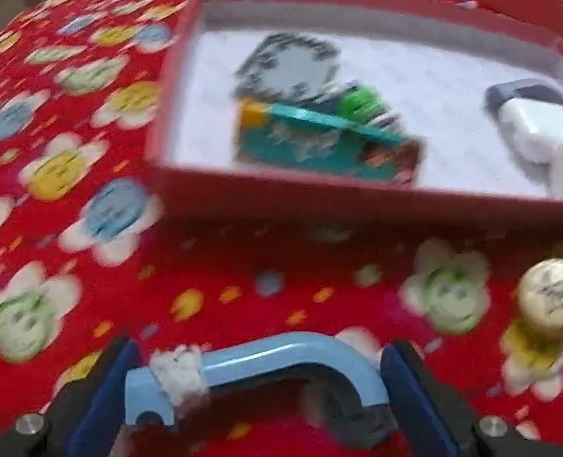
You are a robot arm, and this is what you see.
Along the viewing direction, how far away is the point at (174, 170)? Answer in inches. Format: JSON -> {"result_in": 5.0}
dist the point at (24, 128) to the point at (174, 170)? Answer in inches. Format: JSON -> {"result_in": 4.8}
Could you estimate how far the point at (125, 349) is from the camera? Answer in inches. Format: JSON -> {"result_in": 4.0}
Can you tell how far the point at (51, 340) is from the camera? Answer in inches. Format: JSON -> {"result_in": 4.9}
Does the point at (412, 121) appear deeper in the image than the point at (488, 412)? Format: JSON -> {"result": true}
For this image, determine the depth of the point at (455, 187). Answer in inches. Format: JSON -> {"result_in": 7.0}
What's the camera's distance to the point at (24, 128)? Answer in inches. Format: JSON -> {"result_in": 7.1}
